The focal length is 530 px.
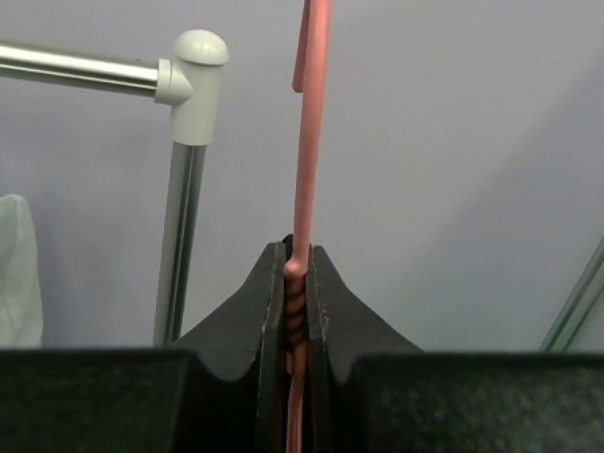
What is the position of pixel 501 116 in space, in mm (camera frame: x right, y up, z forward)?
(237, 131, 613)

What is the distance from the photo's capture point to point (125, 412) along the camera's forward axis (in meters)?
0.032

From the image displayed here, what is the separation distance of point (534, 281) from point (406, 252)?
0.770 feet

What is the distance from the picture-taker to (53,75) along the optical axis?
26.8 centimetres

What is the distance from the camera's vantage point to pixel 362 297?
27.75 inches

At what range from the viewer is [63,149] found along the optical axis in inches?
19.76

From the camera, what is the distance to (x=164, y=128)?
51.6 cm

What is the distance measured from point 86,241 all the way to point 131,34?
0.735ft

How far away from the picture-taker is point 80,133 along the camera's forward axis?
0.497 meters

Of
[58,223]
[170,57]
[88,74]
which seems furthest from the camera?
[58,223]

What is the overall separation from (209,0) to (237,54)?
5.6cm

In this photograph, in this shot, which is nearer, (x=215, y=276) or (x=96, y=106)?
(x=96, y=106)

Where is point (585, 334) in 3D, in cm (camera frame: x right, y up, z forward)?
(44.1, -16.7, 81.6)

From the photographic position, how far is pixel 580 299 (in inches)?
31.65

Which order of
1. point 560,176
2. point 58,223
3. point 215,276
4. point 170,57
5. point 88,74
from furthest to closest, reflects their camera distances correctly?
point 560,176 > point 215,276 > point 58,223 > point 170,57 > point 88,74

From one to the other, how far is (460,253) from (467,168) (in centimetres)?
12.8

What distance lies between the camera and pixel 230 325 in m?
0.089

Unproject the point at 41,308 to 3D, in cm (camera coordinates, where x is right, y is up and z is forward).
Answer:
(-26.1, -8.2, 52.9)

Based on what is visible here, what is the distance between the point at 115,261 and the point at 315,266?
50.2 cm

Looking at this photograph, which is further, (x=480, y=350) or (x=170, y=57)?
(x=480, y=350)

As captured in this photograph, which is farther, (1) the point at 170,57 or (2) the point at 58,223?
(2) the point at 58,223

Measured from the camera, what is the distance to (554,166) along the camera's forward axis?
67.3 cm

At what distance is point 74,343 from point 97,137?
0.861 feet
